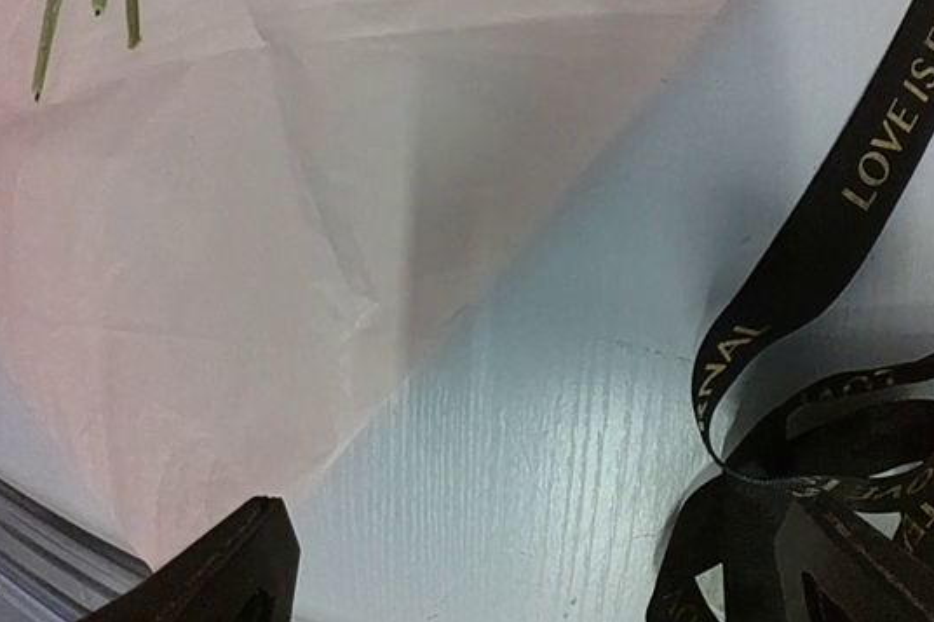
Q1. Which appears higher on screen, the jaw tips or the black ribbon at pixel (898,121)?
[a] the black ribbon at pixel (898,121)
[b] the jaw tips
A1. [a] the black ribbon at pixel (898,121)

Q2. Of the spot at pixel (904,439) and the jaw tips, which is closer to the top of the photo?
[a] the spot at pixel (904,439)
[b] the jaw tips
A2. [a] the spot at pixel (904,439)

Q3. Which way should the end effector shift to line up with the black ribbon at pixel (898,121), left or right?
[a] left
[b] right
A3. [b] right

